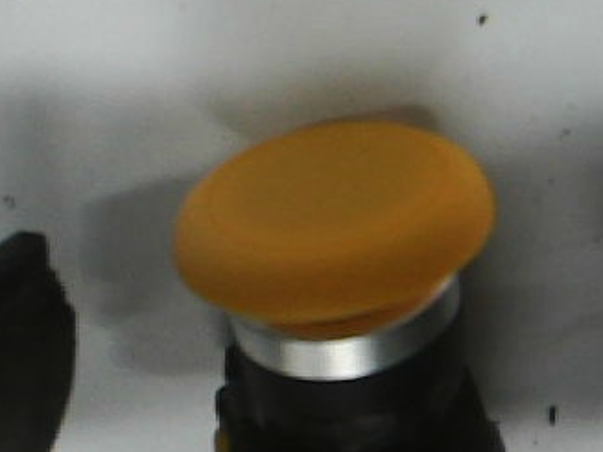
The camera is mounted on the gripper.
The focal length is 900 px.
I want to know how far the spot at pixel (168, 222) is from the camera. In centimetres, please.
Answer:
Around 13.0 cm.
I want to know how far the spot at pixel (491, 32) is from the camera. In centimetres, please.
Answer:
Around 11.8 cm.
I want to know how far the spot at pixel (288, 41) is from the camera. In centimetres, please.
Answer:
Around 11.9 cm.
